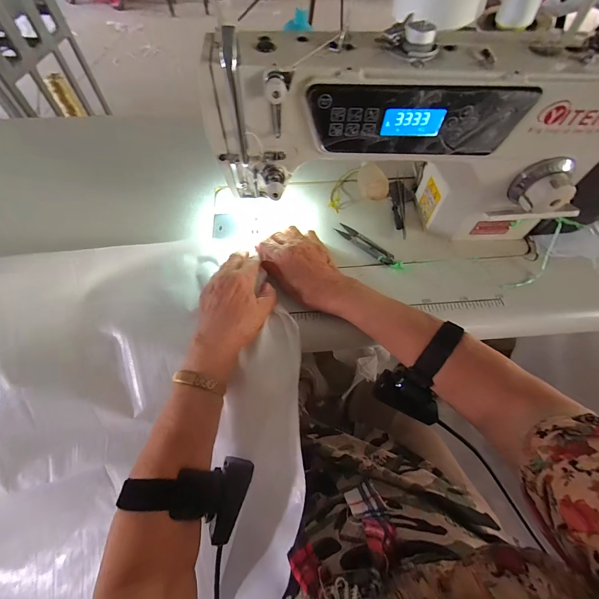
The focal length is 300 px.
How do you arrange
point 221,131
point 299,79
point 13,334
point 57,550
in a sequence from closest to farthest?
point 299,79
point 221,131
point 13,334
point 57,550

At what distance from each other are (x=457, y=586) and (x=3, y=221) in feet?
3.109

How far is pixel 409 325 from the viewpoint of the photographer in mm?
314

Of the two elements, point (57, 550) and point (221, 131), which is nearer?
point (221, 131)

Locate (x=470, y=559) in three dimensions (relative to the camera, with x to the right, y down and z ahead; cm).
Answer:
(14.0, 21.4, 24.5)

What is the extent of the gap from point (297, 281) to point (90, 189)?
0.764m

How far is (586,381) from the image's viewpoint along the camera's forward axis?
1.808 ft

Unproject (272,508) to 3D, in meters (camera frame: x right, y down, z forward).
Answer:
(-0.033, 0.255, 0.362)

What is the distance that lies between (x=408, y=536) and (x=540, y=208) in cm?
38.4

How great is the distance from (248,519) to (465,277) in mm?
410

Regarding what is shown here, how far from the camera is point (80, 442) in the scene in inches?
13.29

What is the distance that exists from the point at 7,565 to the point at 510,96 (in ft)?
2.493

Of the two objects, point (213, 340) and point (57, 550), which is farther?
point (57, 550)

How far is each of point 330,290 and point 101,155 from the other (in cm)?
83.0

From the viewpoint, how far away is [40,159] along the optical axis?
2.268 ft

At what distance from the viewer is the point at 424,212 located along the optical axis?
436 millimetres

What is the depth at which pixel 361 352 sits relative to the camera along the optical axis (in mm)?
554

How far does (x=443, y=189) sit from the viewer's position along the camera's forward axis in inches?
15.18

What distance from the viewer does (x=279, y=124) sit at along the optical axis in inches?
11.17

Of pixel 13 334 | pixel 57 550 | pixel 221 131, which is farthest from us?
pixel 57 550

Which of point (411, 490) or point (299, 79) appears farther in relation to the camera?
point (411, 490)

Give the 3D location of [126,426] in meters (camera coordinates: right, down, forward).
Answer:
(-0.199, 0.146, 0.342)

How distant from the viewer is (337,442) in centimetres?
49.3
